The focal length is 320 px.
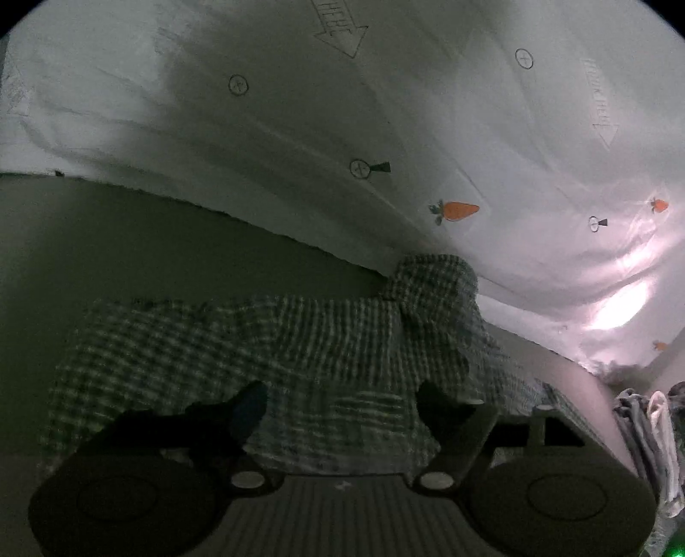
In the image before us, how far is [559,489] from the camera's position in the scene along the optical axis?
0.150 feet

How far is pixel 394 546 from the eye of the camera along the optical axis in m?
0.04

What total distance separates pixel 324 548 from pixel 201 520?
2.3cm

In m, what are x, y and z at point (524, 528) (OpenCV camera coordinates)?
(0.033, 0.042, 0.039)

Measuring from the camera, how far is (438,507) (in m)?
0.05

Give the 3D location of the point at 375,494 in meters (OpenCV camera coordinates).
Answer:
(0.006, 0.040, 0.055)

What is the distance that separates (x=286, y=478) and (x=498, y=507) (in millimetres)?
44

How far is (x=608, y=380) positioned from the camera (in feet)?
1.89

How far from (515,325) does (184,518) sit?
580 mm

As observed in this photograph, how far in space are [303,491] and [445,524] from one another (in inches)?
1.13

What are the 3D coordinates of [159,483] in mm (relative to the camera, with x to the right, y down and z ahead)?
(-40, 40, 51)

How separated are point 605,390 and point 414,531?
830 mm

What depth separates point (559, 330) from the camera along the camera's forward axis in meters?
0.53

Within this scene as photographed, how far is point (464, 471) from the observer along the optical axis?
0.198ft

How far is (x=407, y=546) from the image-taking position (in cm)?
4.0

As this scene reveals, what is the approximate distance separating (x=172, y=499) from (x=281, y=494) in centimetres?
2.3

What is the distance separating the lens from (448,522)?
0.04 metres

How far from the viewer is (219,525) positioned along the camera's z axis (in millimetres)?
43
